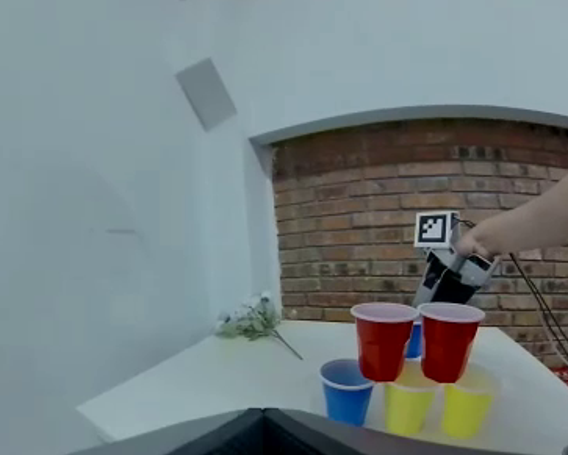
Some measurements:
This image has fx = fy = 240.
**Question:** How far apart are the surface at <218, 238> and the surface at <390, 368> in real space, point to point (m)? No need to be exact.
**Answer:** Around 0.72m

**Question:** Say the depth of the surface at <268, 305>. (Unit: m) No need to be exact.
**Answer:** Around 0.65m

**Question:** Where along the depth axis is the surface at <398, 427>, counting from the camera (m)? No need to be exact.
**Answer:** Around 0.20m

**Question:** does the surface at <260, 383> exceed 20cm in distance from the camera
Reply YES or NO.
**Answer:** YES

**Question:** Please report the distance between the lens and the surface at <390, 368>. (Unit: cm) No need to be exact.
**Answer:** Around 22cm

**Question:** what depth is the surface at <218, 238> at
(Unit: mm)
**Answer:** Around 829mm

